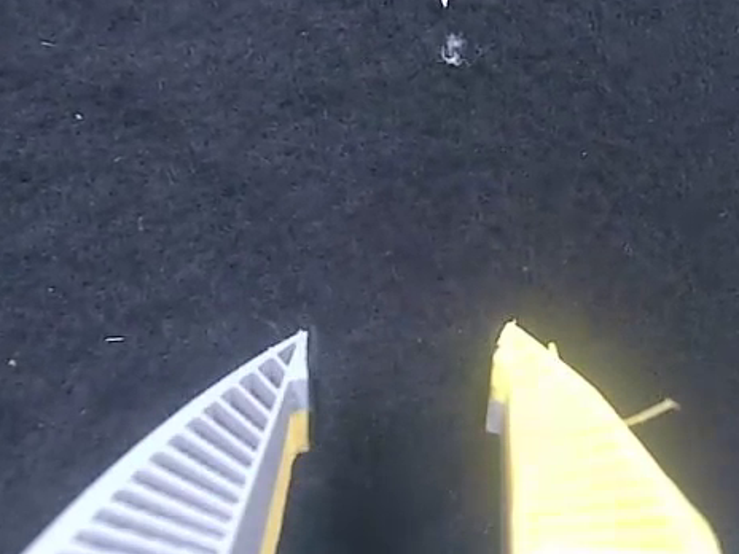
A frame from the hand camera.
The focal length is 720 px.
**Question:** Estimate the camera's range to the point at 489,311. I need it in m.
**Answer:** 0.18

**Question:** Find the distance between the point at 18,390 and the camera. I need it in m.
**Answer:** 0.15

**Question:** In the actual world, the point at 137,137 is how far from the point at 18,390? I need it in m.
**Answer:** 0.06

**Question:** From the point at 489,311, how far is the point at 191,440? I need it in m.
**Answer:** 0.10

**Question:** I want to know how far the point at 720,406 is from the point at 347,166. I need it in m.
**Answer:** 0.12

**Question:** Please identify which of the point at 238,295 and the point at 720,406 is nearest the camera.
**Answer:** point at 238,295

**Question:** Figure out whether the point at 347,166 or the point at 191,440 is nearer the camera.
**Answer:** point at 191,440

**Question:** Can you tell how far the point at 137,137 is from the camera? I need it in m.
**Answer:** 0.17

